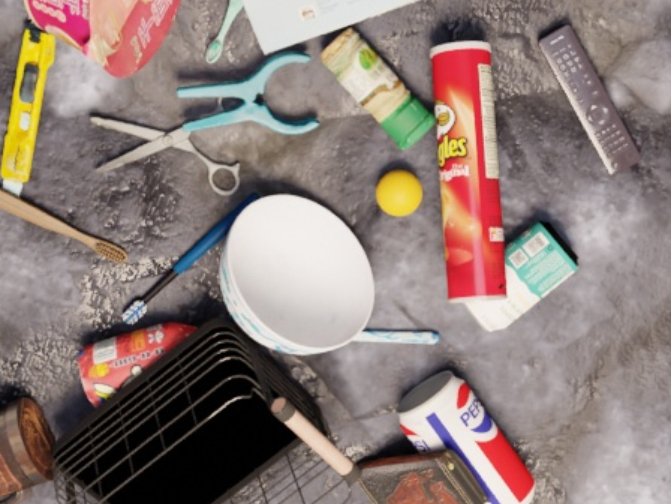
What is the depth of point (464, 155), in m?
1.134
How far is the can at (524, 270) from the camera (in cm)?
120.2
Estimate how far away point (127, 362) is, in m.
1.201
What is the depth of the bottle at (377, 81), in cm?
118.0
